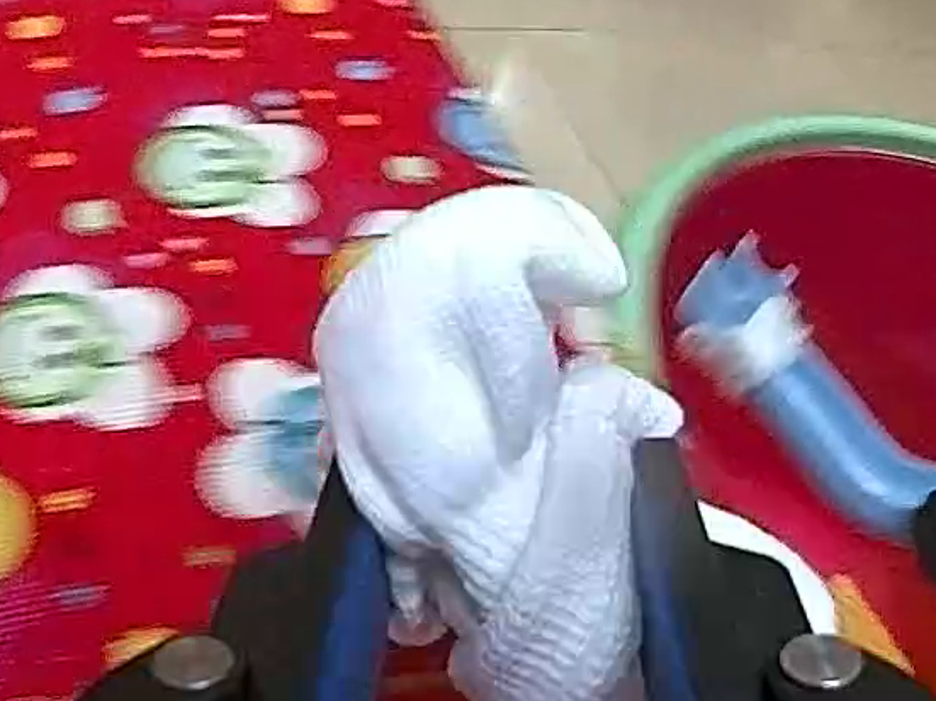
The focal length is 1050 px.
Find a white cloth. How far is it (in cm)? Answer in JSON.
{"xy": [483, 450], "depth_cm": 10.0}
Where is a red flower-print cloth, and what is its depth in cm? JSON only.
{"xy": [2, 136], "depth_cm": 21.1}
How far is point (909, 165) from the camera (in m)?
0.364
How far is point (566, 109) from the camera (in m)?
1.221
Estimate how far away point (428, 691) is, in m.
0.156
